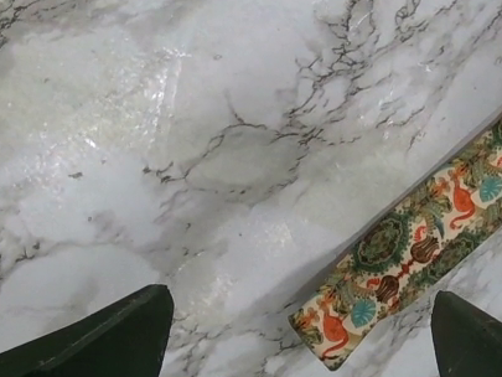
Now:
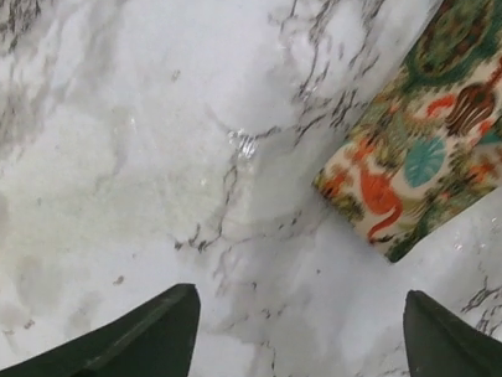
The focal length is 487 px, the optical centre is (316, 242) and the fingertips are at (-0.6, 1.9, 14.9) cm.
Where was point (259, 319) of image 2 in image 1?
[176, 254]
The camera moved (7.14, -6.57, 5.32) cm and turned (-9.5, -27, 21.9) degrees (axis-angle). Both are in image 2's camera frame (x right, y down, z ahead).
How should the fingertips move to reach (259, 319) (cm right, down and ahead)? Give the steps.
Match in image 1: (176, 254)
Lens distortion: small
Without the rotation = (176, 254) rotated by (9.5, 27, -21.9) degrees = (404, 181)
Parallax in x = 404 − 259 = 145 px
Pixels from centre = 404 − 316 = 88 px
Depth = (focal length × move right − pixels from centre × move ahead) ÷ parallax = (487 × 7.14 − 88 × 5.32) ÷ 145 = (3477.18 − 468.16) ÷ 145 = 3009.02 ÷ 145 = 20.8 cm
Right of the camera = (x − centre x) × depth ÷ focal length = (259 − 316) × 20.8 ÷ 487 = -2.4 cm
Down from the camera = (y − centre y) × depth ÷ focal length = (319 − 242) × 20.8 ÷ 487 = 3.3 cm
Offset = (right, down, depth) − fingertips = (-2.4, 3.3, 20.8) − (-0.6, 1.9, 14.9) = (-1.8, 1.4, 5.9) cm
Would the fingertips close on that exact spot? no
